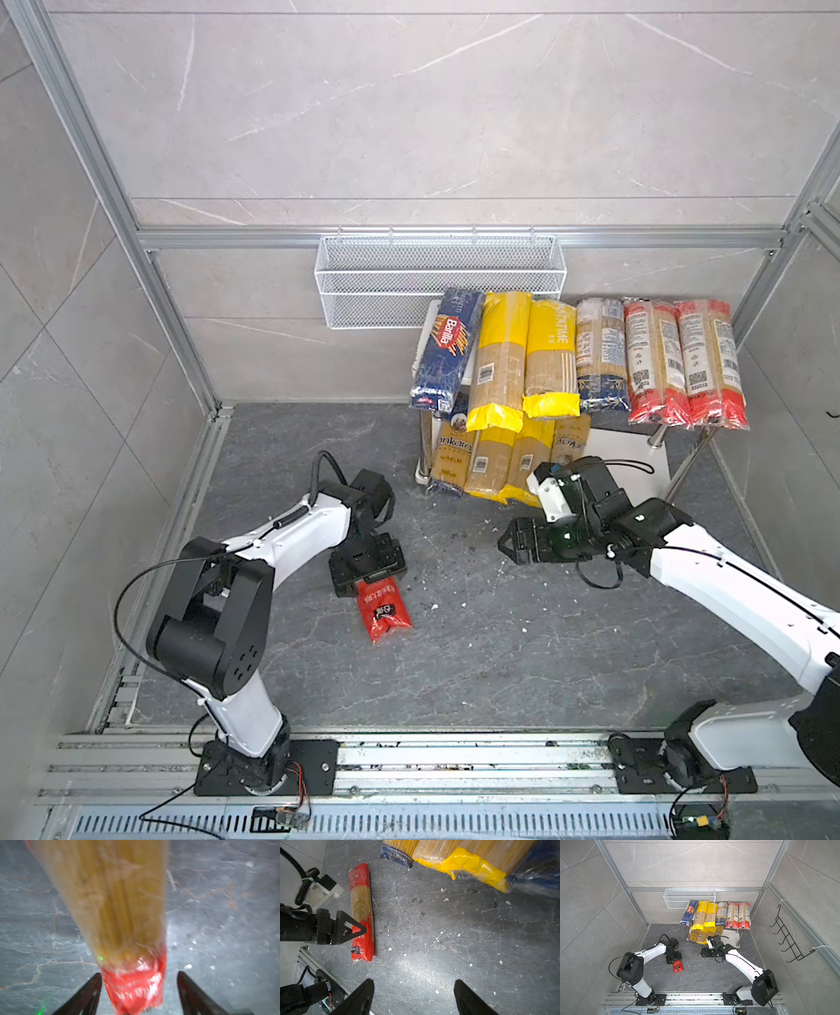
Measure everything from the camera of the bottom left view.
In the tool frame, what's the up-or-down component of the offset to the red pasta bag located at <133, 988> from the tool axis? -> down 0.3 cm
